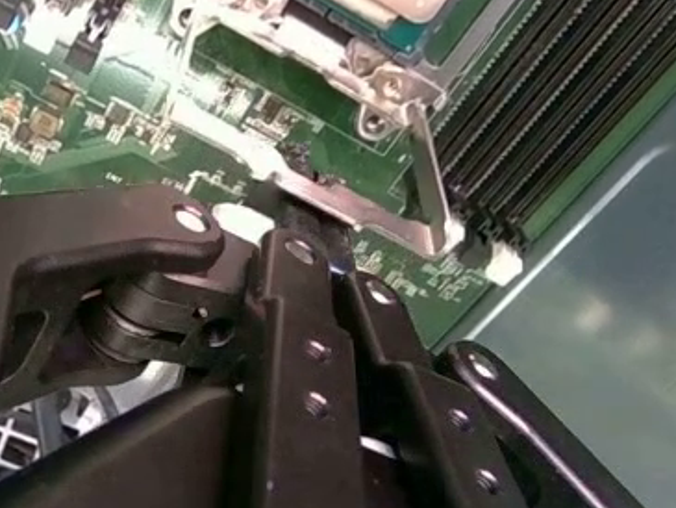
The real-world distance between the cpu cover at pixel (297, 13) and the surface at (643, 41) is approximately 0.09 meters.
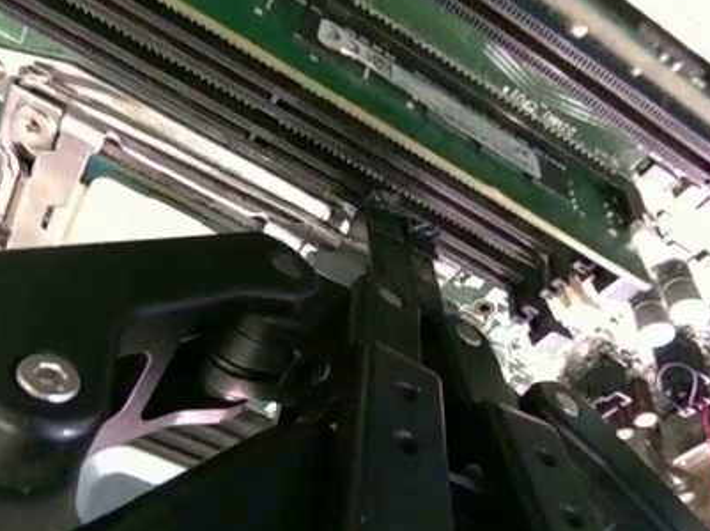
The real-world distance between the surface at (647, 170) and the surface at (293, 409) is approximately 0.09 meters.
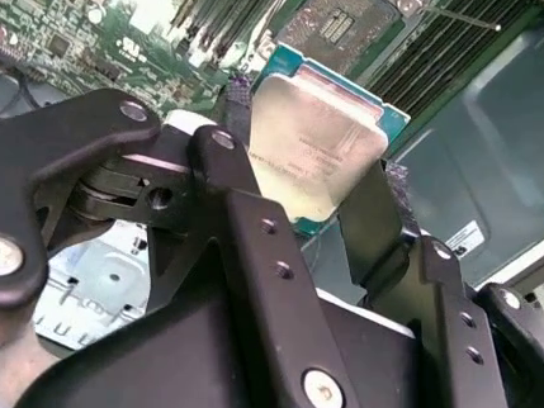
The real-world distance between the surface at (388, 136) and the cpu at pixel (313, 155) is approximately 0.02 meters.
